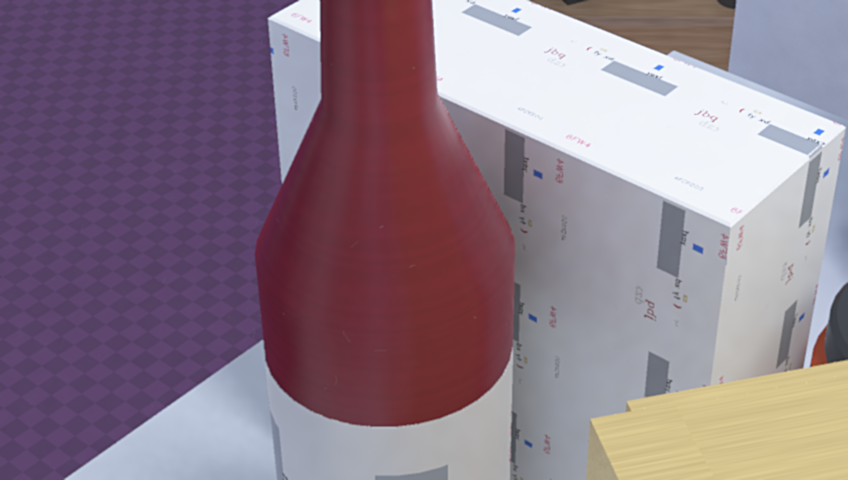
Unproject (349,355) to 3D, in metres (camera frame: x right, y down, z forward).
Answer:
(-0.021, 0.032, 0.447)

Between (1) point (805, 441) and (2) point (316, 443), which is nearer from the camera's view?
(1) point (805, 441)

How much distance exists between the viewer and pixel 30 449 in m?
1.973

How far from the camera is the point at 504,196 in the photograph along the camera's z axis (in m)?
0.494

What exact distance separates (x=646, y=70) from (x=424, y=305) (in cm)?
11.5

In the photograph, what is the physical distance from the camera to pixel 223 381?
699 mm

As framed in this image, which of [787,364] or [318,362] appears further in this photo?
[787,364]

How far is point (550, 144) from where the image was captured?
0.470 meters

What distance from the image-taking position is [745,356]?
487 millimetres

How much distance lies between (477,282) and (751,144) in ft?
0.300

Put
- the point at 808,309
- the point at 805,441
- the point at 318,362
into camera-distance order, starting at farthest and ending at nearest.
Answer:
the point at 808,309, the point at 318,362, the point at 805,441

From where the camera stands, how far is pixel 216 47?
8.921 feet

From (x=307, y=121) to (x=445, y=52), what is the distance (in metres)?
0.060

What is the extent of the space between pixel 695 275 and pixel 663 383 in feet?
0.151

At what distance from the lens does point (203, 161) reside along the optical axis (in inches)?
96.63

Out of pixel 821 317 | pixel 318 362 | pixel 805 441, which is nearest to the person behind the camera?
pixel 805 441

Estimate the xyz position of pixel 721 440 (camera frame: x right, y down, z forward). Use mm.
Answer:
(59, 40, 318)

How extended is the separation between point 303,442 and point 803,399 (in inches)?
7.55

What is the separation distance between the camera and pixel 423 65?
42.2cm

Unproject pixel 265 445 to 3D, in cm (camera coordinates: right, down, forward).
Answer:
(-6.6, 8.5, 66.8)

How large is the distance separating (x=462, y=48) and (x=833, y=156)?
0.120 m

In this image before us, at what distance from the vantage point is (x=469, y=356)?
0.457 meters
